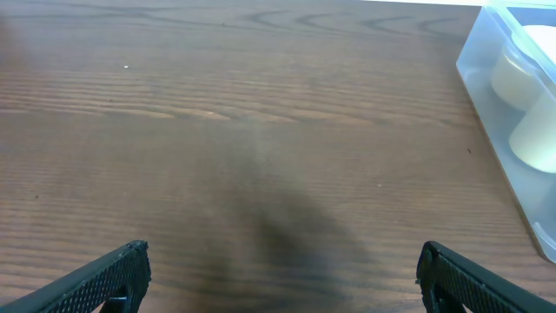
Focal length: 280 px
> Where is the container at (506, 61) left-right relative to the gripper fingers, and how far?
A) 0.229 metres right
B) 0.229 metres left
A) 0.229 metres right
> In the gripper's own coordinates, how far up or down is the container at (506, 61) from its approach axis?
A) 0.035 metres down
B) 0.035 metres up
B) 0.035 metres up
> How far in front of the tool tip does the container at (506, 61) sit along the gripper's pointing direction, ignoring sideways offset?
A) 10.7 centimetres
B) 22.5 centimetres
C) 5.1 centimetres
B) 22.5 centimetres
